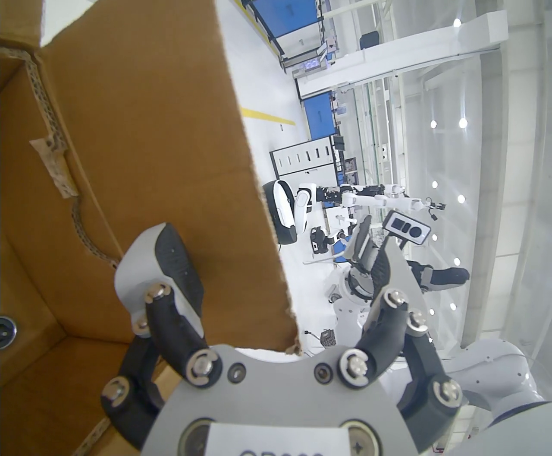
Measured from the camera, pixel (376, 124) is 233.6 inches away.
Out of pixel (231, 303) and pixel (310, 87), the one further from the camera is pixel (310, 87).
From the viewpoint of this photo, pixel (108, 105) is 4.0 inches away.
